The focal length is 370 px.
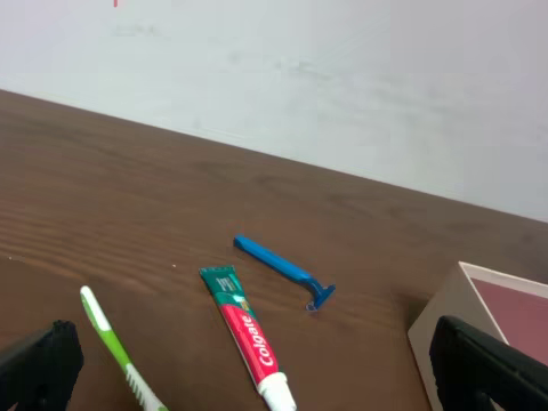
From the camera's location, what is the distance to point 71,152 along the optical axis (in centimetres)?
45.7

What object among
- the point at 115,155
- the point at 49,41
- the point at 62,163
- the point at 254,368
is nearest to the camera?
the point at 254,368

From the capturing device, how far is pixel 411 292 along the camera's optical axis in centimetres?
41.5

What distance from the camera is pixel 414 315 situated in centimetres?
38.5

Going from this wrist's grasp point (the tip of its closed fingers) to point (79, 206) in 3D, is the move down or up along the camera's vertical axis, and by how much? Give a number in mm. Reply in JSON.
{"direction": "up", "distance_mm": 33}

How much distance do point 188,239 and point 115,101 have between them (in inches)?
12.46

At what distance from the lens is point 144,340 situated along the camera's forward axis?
268 mm

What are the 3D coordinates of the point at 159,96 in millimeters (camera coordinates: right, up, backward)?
(-179, 170, -565)

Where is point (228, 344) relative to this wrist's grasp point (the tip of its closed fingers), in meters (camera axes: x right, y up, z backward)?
(-0.028, -0.075, -0.194)

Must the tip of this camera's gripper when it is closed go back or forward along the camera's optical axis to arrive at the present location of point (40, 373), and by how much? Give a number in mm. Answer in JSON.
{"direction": "back", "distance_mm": 20}

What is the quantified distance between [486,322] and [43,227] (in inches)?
14.63

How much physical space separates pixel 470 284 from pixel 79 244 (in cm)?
32.8

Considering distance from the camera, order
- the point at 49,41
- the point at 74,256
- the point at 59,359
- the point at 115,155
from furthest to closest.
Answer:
the point at 49,41, the point at 115,155, the point at 74,256, the point at 59,359

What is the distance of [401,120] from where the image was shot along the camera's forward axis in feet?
1.955

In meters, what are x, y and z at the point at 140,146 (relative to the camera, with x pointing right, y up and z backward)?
(-0.192, 0.085, -0.521)

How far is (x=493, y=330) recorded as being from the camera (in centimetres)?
25.0

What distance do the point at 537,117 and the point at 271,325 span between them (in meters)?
0.551

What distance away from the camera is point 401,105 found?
0.583 metres

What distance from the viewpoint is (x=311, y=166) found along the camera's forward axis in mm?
631

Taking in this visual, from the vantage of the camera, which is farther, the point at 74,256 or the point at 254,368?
the point at 74,256

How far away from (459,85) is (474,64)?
0.032 metres

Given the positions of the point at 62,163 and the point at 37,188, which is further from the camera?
the point at 62,163

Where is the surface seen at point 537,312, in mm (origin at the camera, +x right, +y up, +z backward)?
(229, -93, -339)

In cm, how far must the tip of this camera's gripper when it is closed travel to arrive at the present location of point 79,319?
22.6

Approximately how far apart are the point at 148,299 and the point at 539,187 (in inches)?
26.69

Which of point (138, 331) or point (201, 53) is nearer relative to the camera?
point (138, 331)

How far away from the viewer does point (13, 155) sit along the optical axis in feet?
1.356
